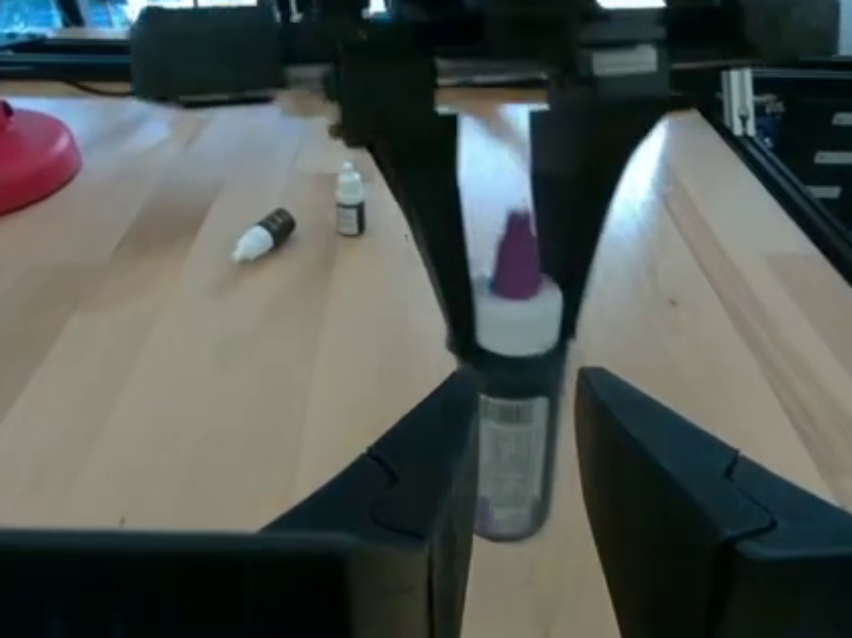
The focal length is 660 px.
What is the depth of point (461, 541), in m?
0.085
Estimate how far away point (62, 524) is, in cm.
26.0
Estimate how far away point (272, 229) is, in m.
0.415
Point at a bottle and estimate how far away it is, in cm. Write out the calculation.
Position in the image: (265, 235)
Endpoints: (233, 260), (292, 216)
Span in pixels = √((292 - 233)² + (260 - 216)²) = 74 px
True span ≈ 4.7 cm
Distance from the camera = focal length · true span / span in pixels = 660 · 4.7 / 74 = 41.9 cm
